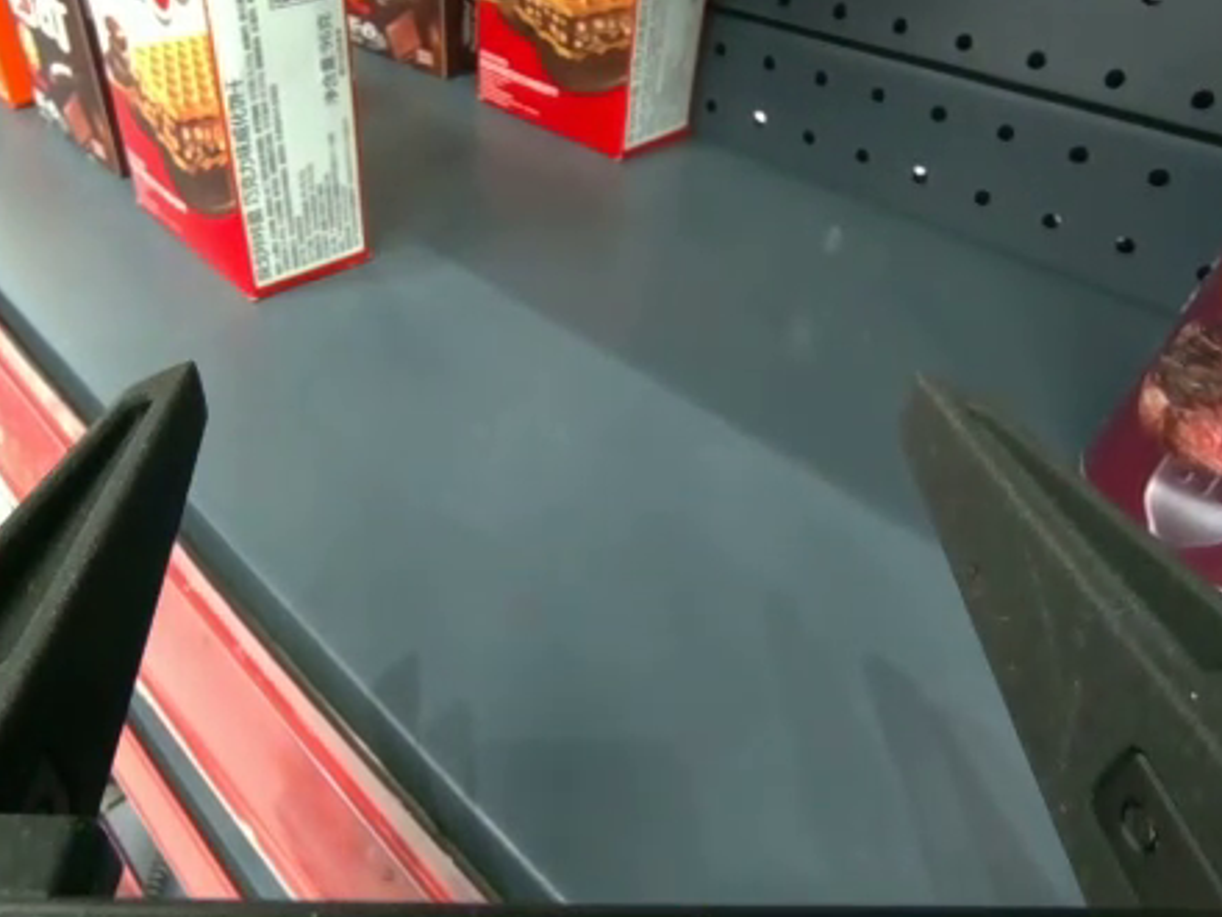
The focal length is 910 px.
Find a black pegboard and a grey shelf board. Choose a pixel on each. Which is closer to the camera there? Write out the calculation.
Black pegboard: pixel (1098, 193), depth ≈ 33.5 cm
Grey shelf board: pixel (562, 532), depth ≈ 25.0 cm
Compare the depths: 25.0 < 33.5
Answer: grey shelf board
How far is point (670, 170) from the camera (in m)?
0.414
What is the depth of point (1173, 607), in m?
0.085
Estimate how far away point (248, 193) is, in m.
0.305
